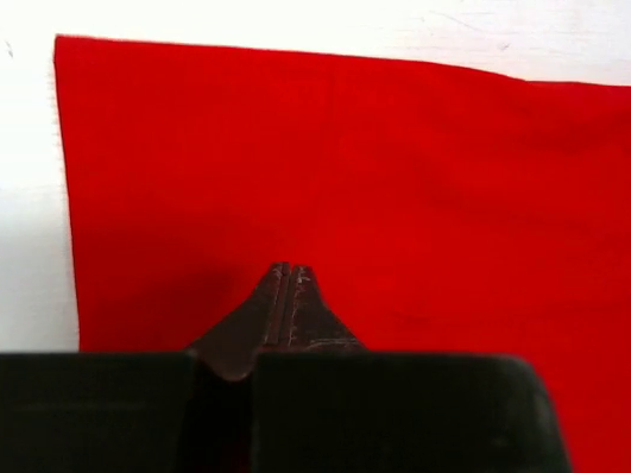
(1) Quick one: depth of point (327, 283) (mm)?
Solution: 225
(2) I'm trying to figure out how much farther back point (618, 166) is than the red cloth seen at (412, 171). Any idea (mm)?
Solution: 43
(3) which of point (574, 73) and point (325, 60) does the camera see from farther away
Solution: point (574, 73)
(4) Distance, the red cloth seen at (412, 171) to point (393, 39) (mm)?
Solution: 66
